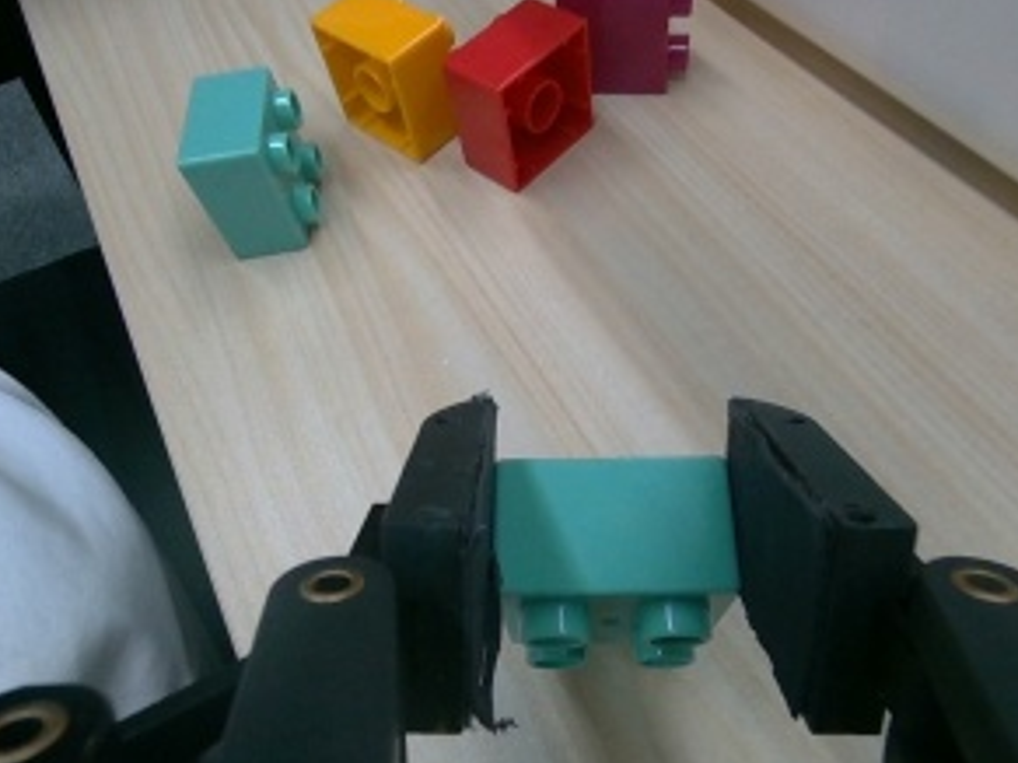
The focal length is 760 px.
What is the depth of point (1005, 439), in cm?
14.9
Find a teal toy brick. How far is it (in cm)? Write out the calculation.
Position in the image: (250, 166)
Endpoints: (215, 75), (285, 250)
Size in the image = √((285 − 215)² + (250 − 75)²) = 188 px
True size ≈ 4.3 cm
Distance from the camera = focal length × true size / size in the image = 760 × 4.3 / 188 = 17.4 cm
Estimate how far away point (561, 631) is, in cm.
8.9
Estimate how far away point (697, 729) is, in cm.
12.8
